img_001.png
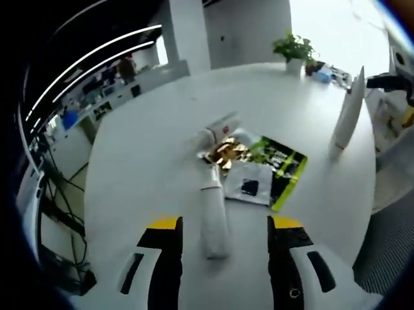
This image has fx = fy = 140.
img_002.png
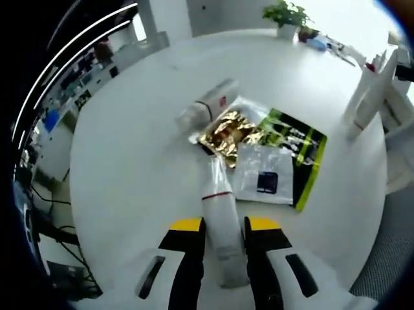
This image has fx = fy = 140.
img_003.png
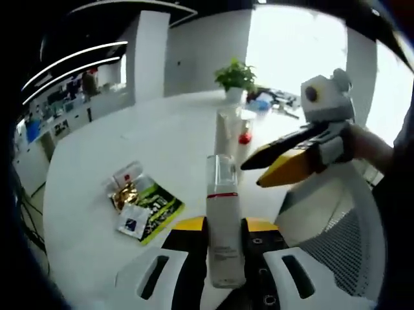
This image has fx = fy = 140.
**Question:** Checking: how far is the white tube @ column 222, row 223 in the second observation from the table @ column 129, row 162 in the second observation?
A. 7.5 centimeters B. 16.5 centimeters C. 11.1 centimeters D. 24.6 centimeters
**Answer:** B

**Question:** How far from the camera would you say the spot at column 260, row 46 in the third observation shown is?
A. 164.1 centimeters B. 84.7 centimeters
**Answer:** A

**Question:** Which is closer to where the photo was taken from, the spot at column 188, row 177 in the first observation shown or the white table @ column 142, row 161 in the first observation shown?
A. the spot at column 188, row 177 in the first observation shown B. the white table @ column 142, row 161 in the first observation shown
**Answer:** A

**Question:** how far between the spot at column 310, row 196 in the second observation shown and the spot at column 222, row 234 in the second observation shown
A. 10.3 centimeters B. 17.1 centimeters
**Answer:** A

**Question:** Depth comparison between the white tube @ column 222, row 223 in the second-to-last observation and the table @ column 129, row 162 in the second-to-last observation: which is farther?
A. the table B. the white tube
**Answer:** A

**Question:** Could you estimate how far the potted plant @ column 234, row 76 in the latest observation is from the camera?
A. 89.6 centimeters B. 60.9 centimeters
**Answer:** A

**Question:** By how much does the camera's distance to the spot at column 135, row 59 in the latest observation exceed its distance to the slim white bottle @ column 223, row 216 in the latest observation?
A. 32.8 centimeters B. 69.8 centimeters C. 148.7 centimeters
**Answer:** C

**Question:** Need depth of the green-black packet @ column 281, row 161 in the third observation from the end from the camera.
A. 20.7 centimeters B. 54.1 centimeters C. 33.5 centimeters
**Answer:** A

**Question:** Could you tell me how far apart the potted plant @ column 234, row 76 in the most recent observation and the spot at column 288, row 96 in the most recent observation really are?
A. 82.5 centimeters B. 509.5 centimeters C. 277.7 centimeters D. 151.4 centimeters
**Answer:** A

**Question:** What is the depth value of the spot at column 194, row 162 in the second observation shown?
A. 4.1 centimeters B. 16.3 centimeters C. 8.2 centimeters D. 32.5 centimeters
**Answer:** B

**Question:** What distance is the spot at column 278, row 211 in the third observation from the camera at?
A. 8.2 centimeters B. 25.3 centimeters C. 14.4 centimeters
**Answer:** B

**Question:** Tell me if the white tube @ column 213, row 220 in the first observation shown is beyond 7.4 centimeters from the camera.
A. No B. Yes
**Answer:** B

